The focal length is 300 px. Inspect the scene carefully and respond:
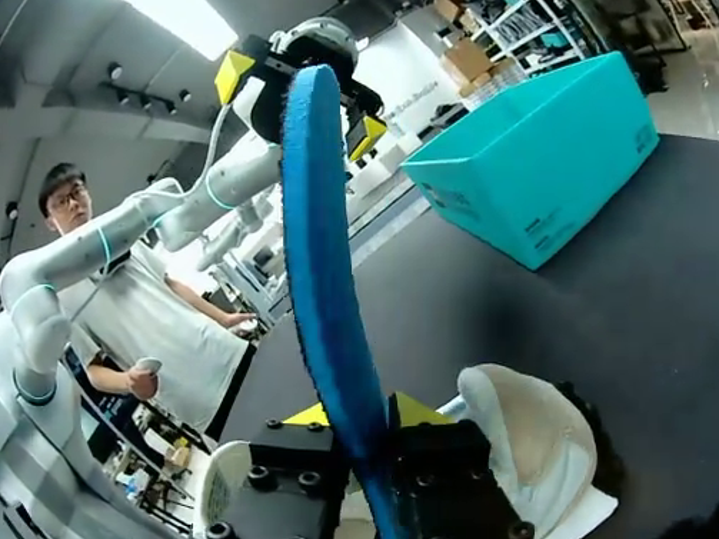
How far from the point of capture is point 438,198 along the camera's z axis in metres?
0.491

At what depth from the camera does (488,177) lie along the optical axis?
24.5cm

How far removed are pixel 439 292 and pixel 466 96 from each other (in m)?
2.515

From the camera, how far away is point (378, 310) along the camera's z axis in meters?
0.491

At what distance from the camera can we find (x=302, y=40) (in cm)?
20.5

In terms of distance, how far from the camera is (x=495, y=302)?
29.6 cm

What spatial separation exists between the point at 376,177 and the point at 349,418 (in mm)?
1915

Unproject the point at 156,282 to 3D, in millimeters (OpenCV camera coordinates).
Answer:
(-699, 36, 864)

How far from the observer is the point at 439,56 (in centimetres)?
375.3

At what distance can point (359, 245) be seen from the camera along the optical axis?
1195 mm

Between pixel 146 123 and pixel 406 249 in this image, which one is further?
pixel 146 123

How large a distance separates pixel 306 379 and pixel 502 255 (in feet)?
1.193

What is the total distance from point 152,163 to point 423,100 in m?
4.381

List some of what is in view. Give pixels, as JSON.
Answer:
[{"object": "insole", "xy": [315, 219]}, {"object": "shoe", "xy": [531, 446]}]

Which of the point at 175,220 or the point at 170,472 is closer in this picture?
the point at 175,220

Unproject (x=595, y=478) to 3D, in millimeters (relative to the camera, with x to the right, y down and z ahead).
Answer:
(132, 116, 97)

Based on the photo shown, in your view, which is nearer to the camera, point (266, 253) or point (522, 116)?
point (522, 116)

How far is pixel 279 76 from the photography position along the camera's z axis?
0.696 ft
